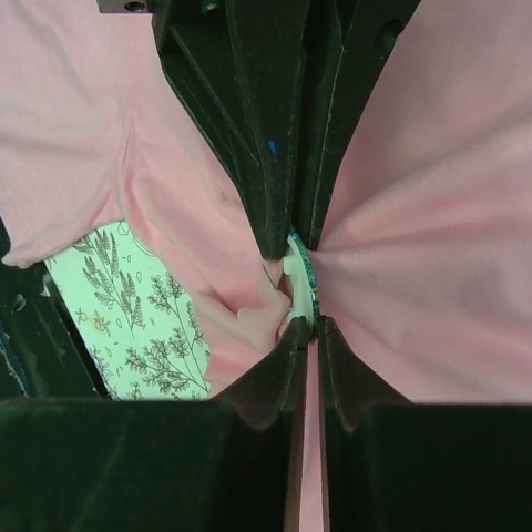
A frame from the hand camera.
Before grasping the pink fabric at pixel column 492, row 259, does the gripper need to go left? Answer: nope
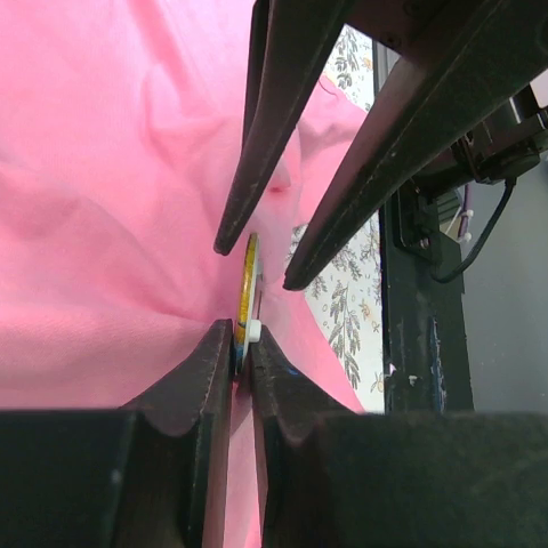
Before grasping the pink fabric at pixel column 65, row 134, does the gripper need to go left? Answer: yep
